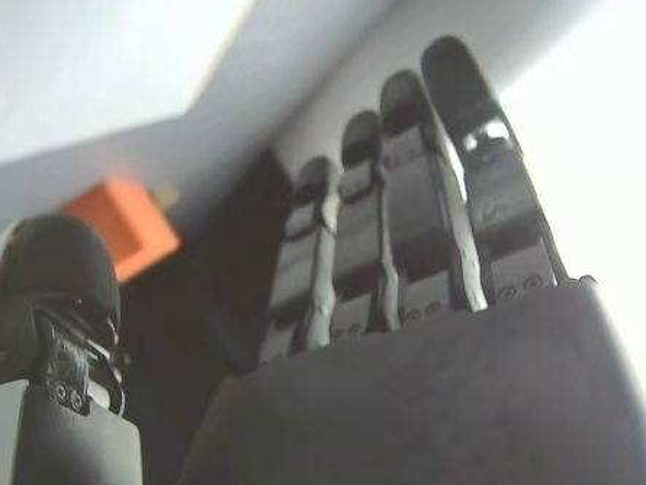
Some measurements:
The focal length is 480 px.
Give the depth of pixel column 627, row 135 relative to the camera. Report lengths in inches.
12.9 in
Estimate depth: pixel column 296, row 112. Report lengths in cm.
46.6 cm
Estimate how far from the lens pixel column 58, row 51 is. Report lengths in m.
0.194 m
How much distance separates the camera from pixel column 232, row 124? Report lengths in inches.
15.6 in
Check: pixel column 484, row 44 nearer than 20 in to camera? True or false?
True
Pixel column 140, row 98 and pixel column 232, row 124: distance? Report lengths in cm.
13.2 cm
